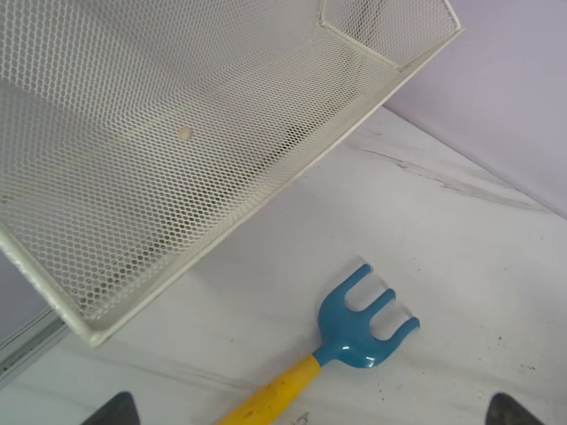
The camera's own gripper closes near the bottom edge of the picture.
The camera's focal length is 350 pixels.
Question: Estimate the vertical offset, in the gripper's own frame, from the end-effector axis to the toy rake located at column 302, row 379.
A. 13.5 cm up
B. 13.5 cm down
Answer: B

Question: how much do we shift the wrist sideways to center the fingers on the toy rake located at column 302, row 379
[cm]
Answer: 1.0 cm to the left.

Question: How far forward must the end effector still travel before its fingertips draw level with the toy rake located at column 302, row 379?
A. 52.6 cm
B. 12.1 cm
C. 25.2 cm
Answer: B

